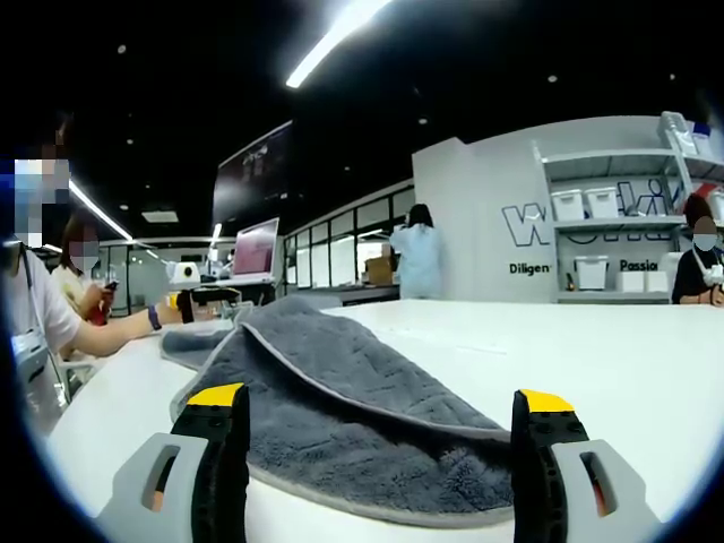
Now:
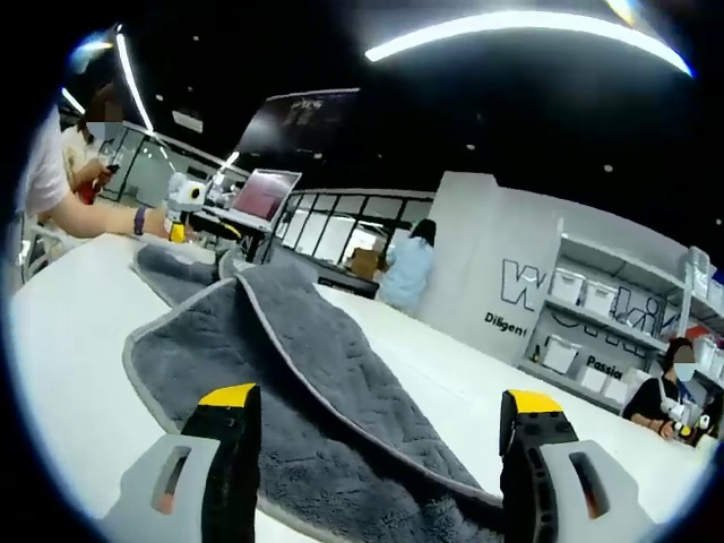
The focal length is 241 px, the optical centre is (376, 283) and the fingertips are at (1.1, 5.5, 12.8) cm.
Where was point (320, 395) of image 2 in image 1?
[329, 389]
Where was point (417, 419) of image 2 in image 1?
[424, 381]
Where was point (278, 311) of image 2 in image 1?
[282, 337]
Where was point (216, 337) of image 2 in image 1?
[241, 376]
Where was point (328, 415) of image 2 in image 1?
[338, 403]
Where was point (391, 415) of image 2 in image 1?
[400, 387]
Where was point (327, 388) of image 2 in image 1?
[336, 383]
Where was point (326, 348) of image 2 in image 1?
[331, 352]
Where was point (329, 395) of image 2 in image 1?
[339, 387]
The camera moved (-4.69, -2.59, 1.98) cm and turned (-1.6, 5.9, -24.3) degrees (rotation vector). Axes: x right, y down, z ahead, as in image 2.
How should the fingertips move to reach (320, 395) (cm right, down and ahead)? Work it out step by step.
Same point in image 1: (329, 389)
Lens distortion: small
With the camera's turn undone = (329, 389) rotated by (1.6, -5.9, 24.3) degrees = (264, 350)
Shift in x = 264 − 320 = -56 px
Pixels from centre = 264 − 376 = -112 px
Depth = (focal length × move right − pixels from centre × move ahead) / shift = (241 × (-4.69) − (-112) × 1.98) / (-56) = (-1130.29 − (-221.76)) / (-56) = -908.53 / (-56) = 16.2 cm
Right of the camera ≈ -4.2 cm
Down from the camera ≈ 8.3 cm
From the fingertips = (right, down, depth) − fingertips = (-4.2, 8.3, 16.2) − (1.1, 5.5, 12.8) = (-5.3, 2.8, 3.4) cm
Between the fingers? no
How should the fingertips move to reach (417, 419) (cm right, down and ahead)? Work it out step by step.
Same point in image 1: (424, 381)
Lens distortion: too large to triangulate
Depth by eye ≈ 16.4 cm
Right of the camera ≈ 3.2 cm
Down from the camera ≈ 10.5 cm
From the fingertips = (right, down, depth) − fingertips = (3.2, 10.5, 16.4) − (1.1, 5.5, 12.8) = (2.1, 5.0, 3.6) cm
Between the fingers? no
